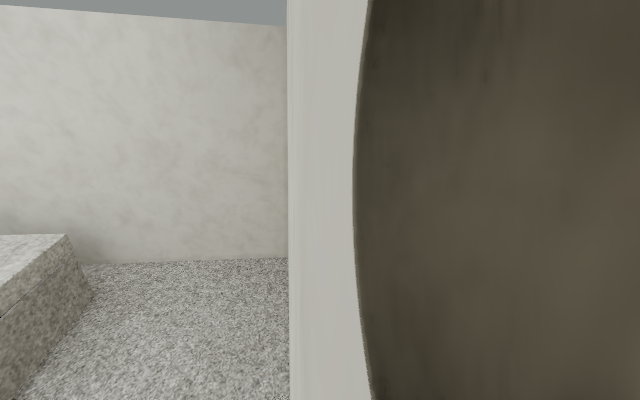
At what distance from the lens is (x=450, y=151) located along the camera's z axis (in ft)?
0.55

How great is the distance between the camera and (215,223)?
9.177 feet

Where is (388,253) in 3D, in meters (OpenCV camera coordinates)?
(0.072, 0.056, 0.270)

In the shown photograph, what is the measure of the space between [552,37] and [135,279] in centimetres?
342.9

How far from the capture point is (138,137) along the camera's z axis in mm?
2287

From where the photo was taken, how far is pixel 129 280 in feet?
8.83

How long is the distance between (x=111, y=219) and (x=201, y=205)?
3.009 feet

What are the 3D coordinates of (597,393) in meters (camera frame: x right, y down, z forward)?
(0.095, 0.066, 0.088)

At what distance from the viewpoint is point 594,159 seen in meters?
0.09

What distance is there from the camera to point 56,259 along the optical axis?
206.3cm

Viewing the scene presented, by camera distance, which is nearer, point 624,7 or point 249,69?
point 624,7

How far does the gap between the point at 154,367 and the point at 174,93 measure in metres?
2.18

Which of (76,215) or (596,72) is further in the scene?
(76,215)

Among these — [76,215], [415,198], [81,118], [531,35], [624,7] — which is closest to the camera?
[624,7]

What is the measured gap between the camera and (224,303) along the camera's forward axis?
2504mm

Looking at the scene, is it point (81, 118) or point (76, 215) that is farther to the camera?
point (76, 215)

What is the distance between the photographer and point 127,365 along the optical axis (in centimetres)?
196.7

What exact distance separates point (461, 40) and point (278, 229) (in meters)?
2.86

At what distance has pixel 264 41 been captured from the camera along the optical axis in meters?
2.05

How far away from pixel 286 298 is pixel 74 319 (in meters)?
1.81

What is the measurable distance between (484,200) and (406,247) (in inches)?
3.97

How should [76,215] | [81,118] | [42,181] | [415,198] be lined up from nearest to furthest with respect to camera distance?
[415,198]
[81,118]
[42,181]
[76,215]

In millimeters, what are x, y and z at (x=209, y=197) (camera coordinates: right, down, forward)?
(-1137, -26, 2642)
